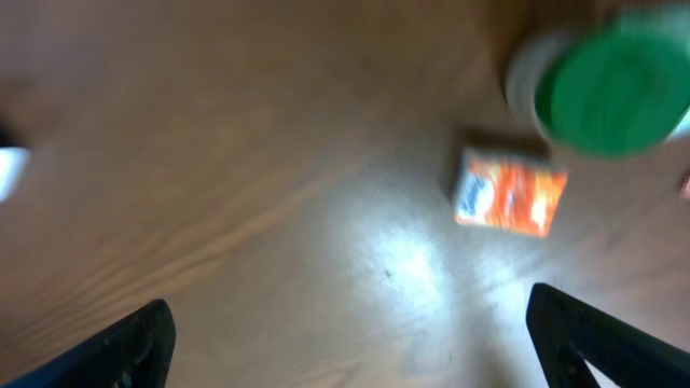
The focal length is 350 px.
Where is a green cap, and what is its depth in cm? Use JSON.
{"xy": [611, 101], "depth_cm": 18.1}
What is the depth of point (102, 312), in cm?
41.1
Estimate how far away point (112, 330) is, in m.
0.07
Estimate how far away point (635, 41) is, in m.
0.17
